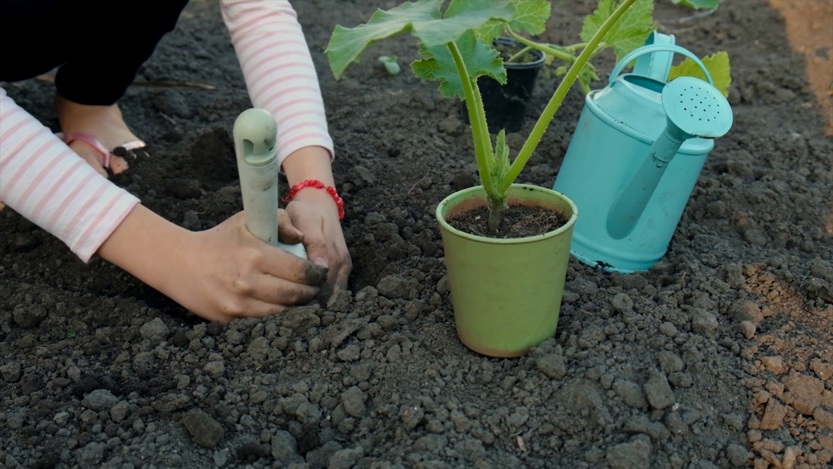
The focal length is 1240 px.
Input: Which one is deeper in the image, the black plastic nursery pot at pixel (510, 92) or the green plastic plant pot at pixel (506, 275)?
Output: The black plastic nursery pot.
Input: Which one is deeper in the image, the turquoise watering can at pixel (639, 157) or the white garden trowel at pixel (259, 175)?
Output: The turquoise watering can.
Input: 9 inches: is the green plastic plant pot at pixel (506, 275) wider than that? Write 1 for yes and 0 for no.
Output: 0
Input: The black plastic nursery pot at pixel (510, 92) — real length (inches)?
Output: About 4.1 inches.
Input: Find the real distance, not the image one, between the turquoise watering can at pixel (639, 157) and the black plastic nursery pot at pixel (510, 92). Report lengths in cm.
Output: About 31.8 centimetres.
